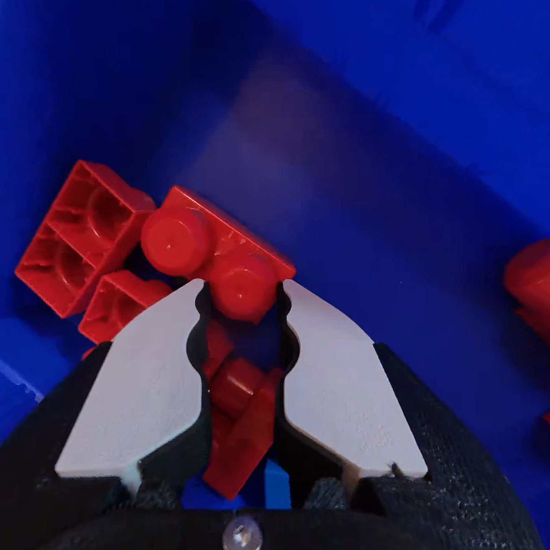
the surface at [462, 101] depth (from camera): 117 mm
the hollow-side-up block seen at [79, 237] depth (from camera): 143 mm
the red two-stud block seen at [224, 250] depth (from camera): 144 mm
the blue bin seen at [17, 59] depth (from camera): 101 mm
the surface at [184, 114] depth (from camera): 162 mm
